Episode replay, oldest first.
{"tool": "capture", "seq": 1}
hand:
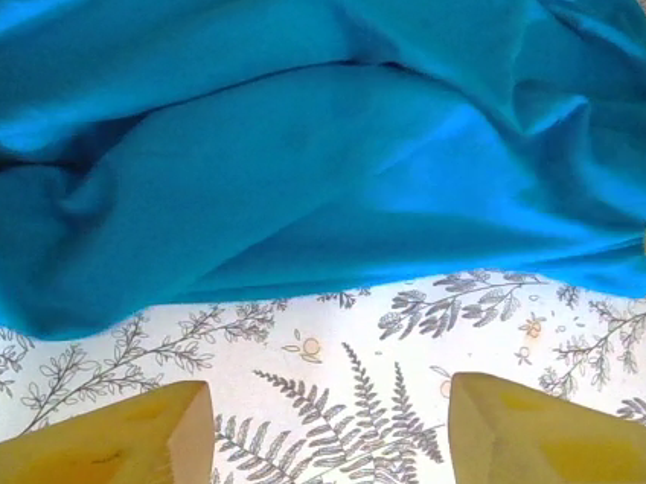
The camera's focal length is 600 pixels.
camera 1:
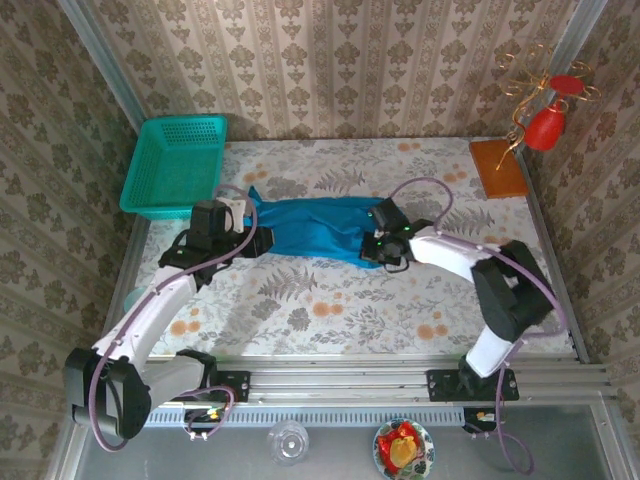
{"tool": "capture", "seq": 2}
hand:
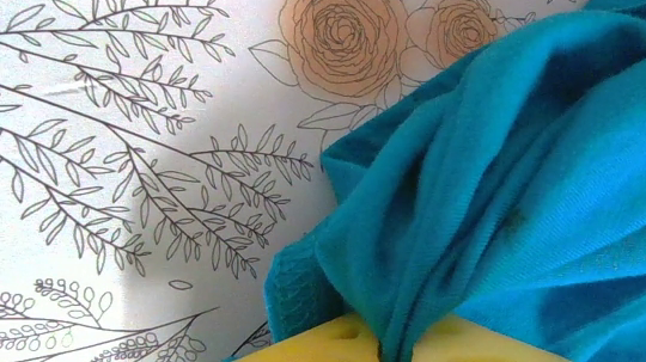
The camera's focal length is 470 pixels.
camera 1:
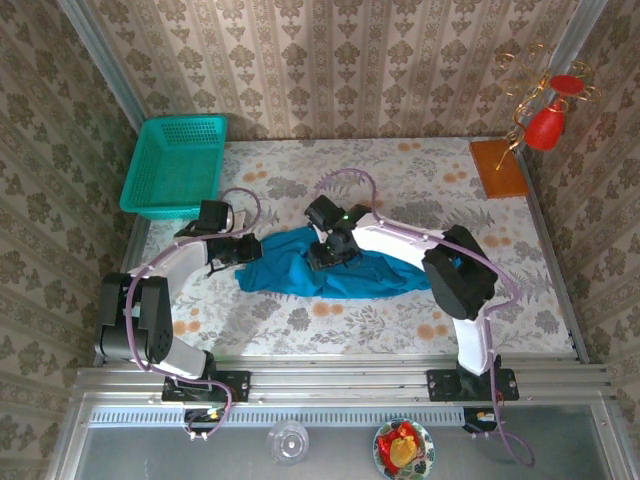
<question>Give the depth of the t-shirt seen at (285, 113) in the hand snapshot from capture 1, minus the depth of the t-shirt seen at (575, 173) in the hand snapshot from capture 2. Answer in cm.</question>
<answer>16.1 cm</answer>
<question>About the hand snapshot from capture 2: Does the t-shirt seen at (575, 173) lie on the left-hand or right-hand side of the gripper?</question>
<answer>right</answer>
